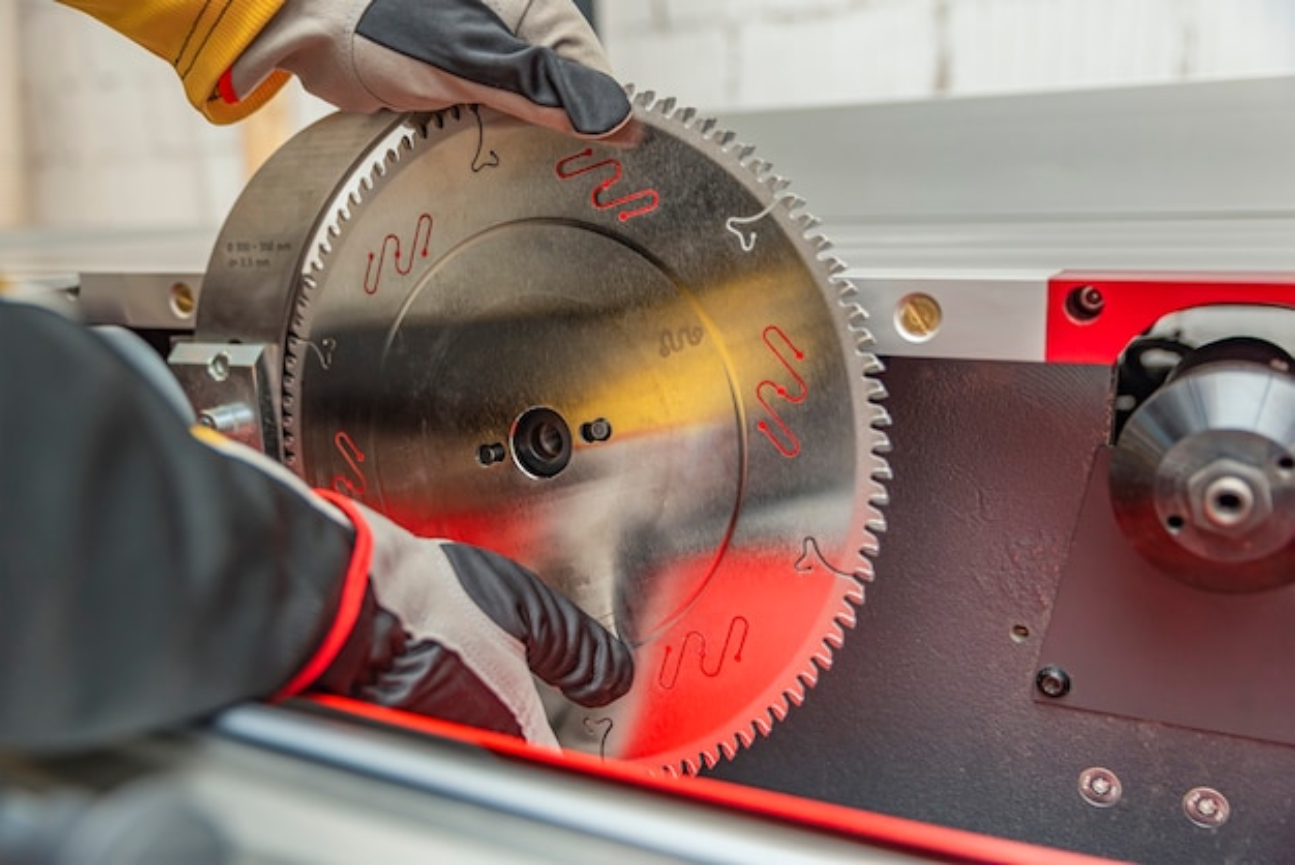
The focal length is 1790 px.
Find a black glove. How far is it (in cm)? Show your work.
Position in the image: (466, 638)
Endpoints: (354, 601), (627, 688)
Apparent size = √((627 − 354)² + (688 − 601)²) = 287 px
Real size ≈ 14.7 cm
Depth = focal length × real size / apparent size = 1790 × 14.7 / 287 = 91.7 cm
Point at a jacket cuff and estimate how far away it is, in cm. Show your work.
Position in the image: (344, 605)
Endpoints: (300, 692), (363, 516)
Apparent size = √((363 − 300)² + (692 − 516)²) = 187 px
Real size ≈ 8.4 cm
Depth = focal length × real size / apparent size = 1790 × 8.4 / 187 = 80.4 cm
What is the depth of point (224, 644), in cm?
69.6
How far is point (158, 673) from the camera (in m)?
0.662
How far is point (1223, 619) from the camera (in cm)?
91.8
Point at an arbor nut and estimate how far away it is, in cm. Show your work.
Position in the image: (1229, 497)
Endpoints: (1188, 491), (1271, 503)
Apparent size = √((1271 − 1188)² + (503 − 491)²) = 84 px
Real size ≈ 3.9 cm
Depth = focal length × real size / apparent size = 1790 × 3.9 / 84 = 83.1 cm
